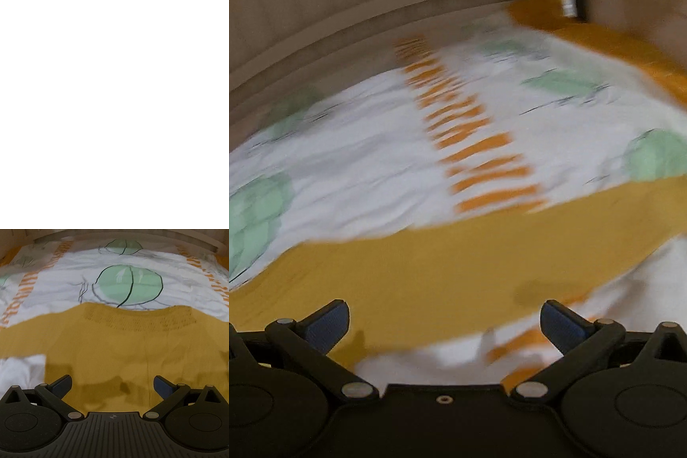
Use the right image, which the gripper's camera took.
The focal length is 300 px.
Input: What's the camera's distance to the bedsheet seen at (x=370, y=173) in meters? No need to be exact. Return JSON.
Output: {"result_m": 0.39}
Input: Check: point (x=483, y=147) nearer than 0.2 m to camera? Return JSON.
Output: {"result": false}
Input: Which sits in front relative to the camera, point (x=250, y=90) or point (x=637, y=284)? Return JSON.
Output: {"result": "point (x=637, y=284)"}
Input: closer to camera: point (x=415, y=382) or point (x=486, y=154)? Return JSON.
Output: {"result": "point (x=415, y=382)"}
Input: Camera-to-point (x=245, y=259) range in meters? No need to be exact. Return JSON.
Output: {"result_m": 0.36}
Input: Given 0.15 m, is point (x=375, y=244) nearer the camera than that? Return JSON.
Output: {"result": false}
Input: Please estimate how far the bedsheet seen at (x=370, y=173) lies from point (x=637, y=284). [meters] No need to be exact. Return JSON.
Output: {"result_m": 0.34}
